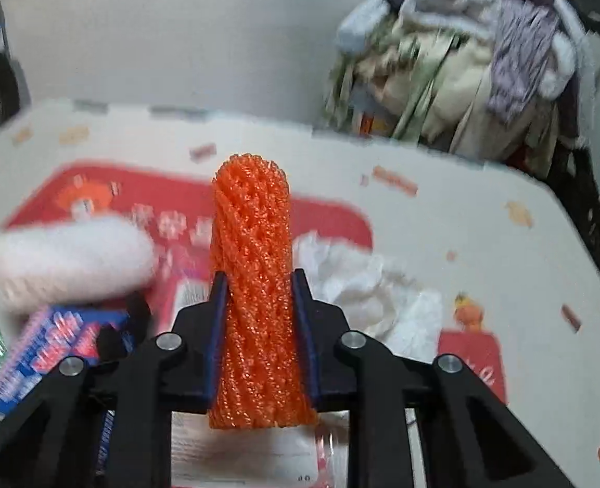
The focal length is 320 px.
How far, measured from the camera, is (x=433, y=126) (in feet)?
1.919

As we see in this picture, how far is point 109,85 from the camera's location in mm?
900

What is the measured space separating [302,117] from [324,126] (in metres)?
0.126

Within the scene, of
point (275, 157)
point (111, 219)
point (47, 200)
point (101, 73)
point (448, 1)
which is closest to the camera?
point (111, 219)

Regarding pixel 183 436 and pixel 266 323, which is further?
pixel 183 436

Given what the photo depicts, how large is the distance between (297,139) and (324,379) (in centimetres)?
38.8

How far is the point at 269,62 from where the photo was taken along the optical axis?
3.116 ft

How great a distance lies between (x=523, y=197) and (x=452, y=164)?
0.125 meters

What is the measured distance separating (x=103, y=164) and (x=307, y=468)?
0.379 m

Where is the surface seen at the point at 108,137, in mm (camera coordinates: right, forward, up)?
(-270, 377, 146)

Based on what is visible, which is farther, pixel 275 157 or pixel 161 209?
pixel 275 157

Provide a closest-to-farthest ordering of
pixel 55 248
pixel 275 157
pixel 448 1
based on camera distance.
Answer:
pixel 55 248 → pixel 275 157 → pixel 448 1

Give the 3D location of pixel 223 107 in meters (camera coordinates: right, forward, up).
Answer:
(-0.267, 1.044, 0.485)

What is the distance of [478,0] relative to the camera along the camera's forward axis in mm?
481

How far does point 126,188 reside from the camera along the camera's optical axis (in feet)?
1.007

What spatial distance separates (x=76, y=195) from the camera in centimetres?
28.8

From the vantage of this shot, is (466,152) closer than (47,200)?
No

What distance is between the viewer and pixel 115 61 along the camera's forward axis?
0.844 meters

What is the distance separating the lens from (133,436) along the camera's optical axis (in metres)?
0.047

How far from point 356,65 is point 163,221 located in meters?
0.771

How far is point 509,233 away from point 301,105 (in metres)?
0.926

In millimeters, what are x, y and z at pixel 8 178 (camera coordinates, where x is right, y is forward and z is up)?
(-381, 285, 72)

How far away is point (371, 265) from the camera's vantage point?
0.205 m
